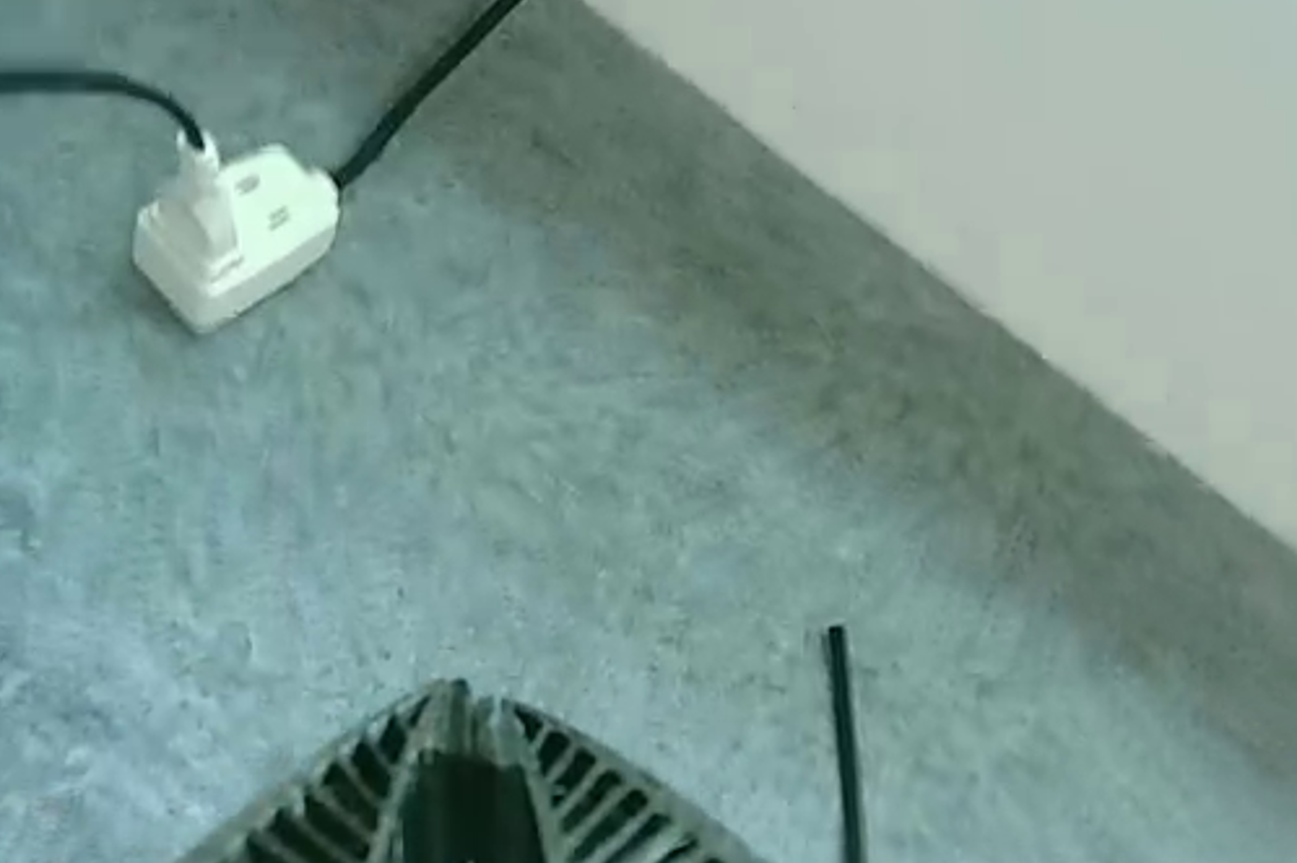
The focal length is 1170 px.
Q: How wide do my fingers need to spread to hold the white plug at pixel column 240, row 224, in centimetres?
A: 4.9 centimetres wide.
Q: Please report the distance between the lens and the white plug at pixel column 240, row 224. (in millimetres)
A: I'd say 294 millimetres.
